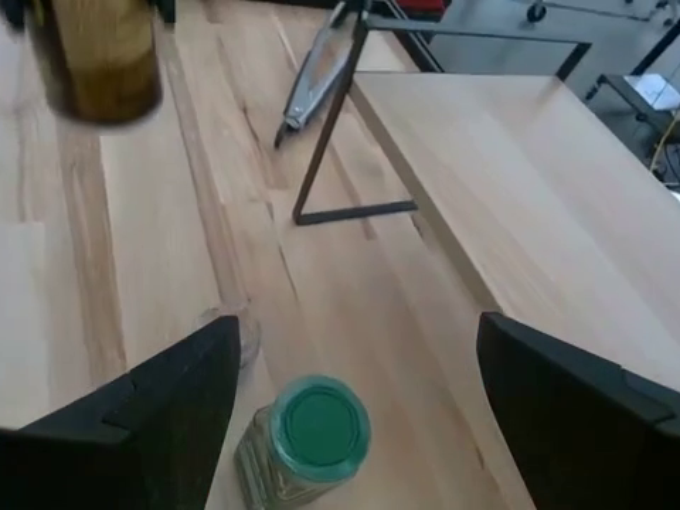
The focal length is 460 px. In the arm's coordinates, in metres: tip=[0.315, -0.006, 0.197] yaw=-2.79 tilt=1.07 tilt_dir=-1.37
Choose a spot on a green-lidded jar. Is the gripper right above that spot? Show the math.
Green-lidded jar: pixel (305, 441)
Where the gripper would land: (282, 457)
Gap right in the picture ≈ 0.009 m
Gap up in the picture ≈ 0.007 m
Picture right, in the arm's axes = (cos(yaw), sin(yaw)) = (cos(-2.79), sin(-2.79)) = (-0.939, -0.344)
Picture up, in the arm's axes = (-sin(yaw), cos(yaw)) = (0.344, -0.939)
Move = gap right × picture right + gap up × picture up = 0.009 × (-0.939, -0.344) + 0.007 × (0.344, -0.939) = (-0.006, -0.010) m
Goal = tip + move = (0.315, -0.006) + (-0.006, -0.010) = (0.309, -0.016) m
Distance to move = √((-0.006)² + (-0.010)²) = 0.012 m
Lined up (within 0.02 m)? 0.012 < 0.02, so yes
